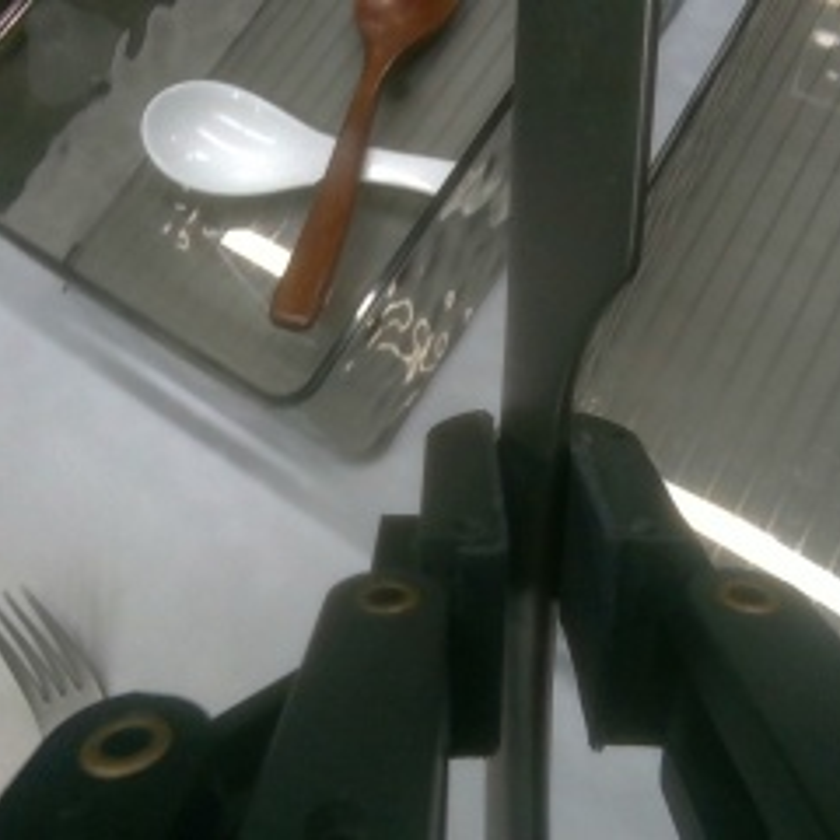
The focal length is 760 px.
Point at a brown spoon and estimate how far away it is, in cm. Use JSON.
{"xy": [320, 236], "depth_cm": 25.0}
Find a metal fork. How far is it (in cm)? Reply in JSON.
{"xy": [43, 656], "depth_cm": 25.2}
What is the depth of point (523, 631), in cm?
9.1
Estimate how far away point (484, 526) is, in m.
0.076
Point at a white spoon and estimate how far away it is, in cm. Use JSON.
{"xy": [229, 148], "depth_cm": 27.2}
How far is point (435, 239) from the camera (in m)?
0.196
